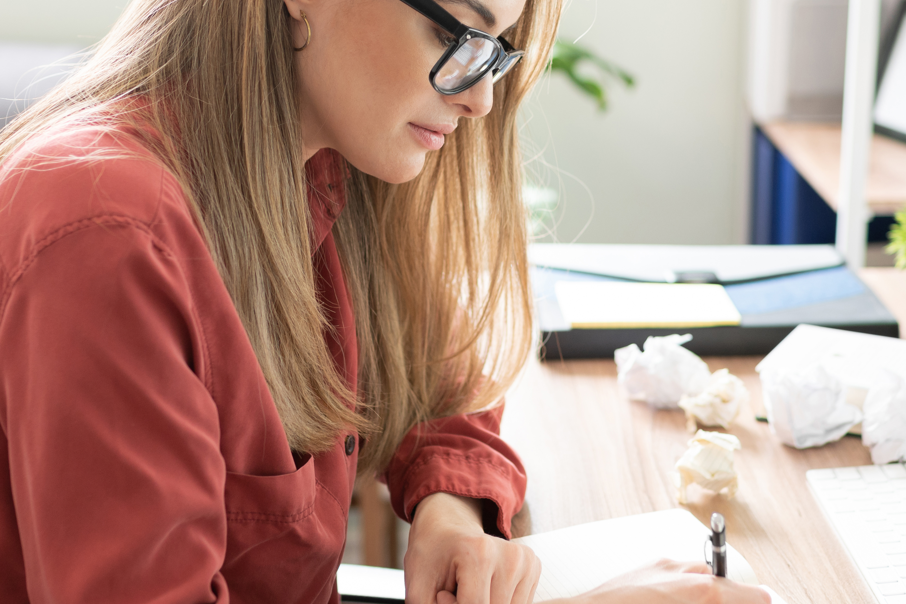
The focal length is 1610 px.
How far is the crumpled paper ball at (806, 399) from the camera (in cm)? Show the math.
Opposite edges: (766, 409), (860, 409)
True span ≈ 7.4 cm
Apparent span = 860 - 766 = 94 px
Distance from the camera = focal length · true span / apparent span = 1610 · 7.4 / 94 = 126.7 cm
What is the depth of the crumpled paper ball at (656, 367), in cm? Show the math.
Opposite edges: (617, 371), (709, 371)
True span ≈ 7.7 cm
Apparent span = 709 - 617 = 92 px
Distance from the camera = focal length · true span / apparent span = 1610 · 7.7 / 92 = 134.8 cm
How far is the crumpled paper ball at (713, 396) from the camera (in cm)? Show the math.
Opposite edges: (688, 426), (742, 383)
True span ≈ 5.7 cm
Apparent span = √((742 - 688)² + (426 - 383)²) = 69 px
Distance from the camera = focal length · true span / apparent span = 1610 · 5.7 / 69 = 133.0 cm
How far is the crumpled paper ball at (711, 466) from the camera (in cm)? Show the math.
Opposite edges: (734, 435), (680, 502)
True span ≈ 6.2 cm
Apparent span = √((734 - 680)² + (502 - 435)²) = 86 px
Distance from the camera = focal length · true span / apparent span = 1610 · 6.2 / 86 = 116.1 cm
